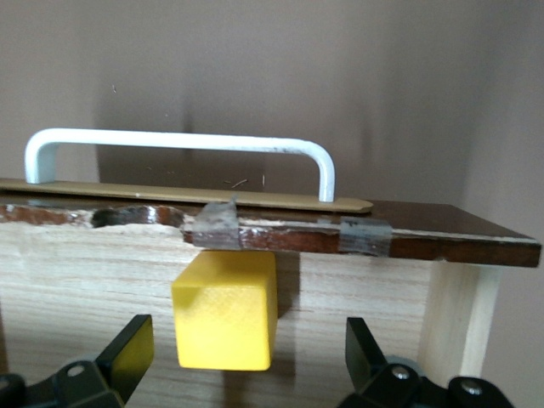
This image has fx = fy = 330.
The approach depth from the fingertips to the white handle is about 2.6 cm.
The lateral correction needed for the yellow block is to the left.
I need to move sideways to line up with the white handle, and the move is 11.7 cm to the left.
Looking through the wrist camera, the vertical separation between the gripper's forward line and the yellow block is 1.5 cm up.
